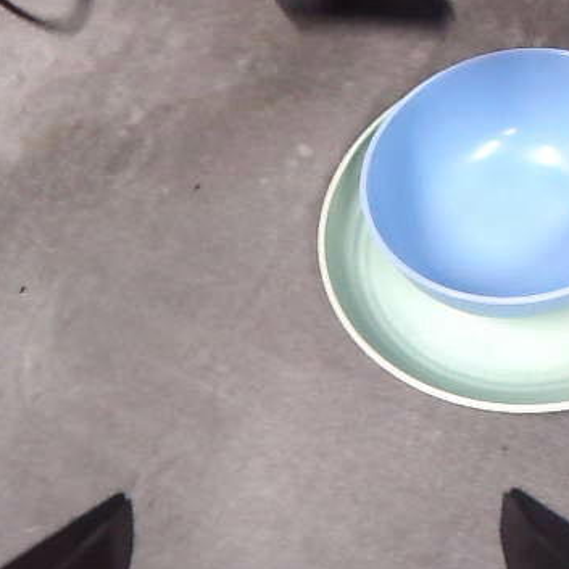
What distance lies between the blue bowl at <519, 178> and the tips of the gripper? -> It's 11.9 inches.
